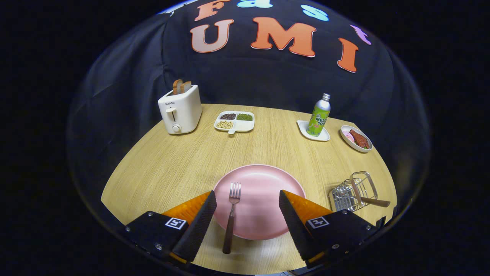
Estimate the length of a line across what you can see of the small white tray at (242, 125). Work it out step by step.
Actual size ≈ 15.7 cm
Edges: (214, 122), (254, 122)
Size in pixels = 254 - 214 = 40 px
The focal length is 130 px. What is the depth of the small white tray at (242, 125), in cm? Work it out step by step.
Depth = focal length × actual size / size in pixels = 130 × 15.7 / 40 = 51.0 cm
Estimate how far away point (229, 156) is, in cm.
35.6
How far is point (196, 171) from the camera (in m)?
0.305
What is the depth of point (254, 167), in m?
0.303
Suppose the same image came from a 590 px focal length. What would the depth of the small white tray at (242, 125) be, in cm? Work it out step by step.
Depth = focal length × actual size / size in pixels = 590 × 15.7 / 40 = 231.6 cm
